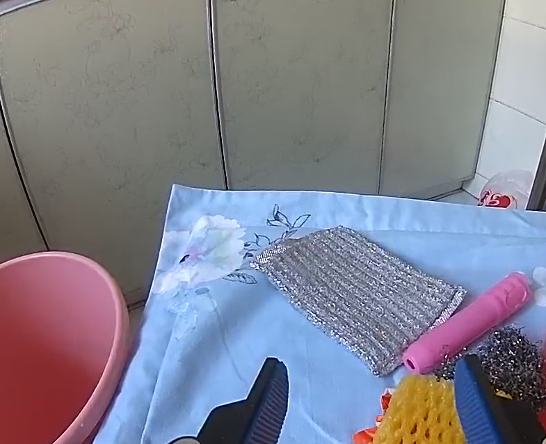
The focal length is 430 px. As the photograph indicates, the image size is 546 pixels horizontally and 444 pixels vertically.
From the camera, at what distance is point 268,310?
0.294 metres

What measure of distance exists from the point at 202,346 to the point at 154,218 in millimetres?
637

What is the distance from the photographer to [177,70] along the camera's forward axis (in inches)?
28.86

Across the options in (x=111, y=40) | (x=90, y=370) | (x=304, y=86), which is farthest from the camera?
(x=304, y=86)

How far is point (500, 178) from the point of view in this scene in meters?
1.030

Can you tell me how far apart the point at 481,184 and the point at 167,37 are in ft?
3.299

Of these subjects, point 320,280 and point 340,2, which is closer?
point 320,280

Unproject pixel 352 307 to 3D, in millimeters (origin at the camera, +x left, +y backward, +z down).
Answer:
(-52, -278, 57)

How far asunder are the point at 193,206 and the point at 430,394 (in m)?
0.279

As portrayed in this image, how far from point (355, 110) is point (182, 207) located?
0.660 metres

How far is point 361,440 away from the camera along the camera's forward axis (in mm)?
191

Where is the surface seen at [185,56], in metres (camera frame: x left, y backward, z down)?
(0.169, -0.726, -0.295)

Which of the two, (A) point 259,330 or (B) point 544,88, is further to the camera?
(B) point 544,88

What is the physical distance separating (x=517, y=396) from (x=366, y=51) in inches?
32.73

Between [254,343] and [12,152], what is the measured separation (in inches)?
25.36

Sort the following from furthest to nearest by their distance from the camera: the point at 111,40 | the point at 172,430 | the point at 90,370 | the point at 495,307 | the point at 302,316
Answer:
1. the point at 111,40
2. the point at 90,370
3. the point at 302,316
4. the point at 495,307
5. the point at 172,430

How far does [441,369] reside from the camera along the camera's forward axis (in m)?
0.227

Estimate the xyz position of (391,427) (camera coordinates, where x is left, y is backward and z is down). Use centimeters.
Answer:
(-4.6, -15.7, 8.5)

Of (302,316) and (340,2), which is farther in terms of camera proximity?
(340,2)

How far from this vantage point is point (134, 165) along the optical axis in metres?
0.791

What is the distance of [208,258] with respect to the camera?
0.335 m

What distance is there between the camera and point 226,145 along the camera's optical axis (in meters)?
0.855

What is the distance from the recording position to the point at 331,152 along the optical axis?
3.199 feet
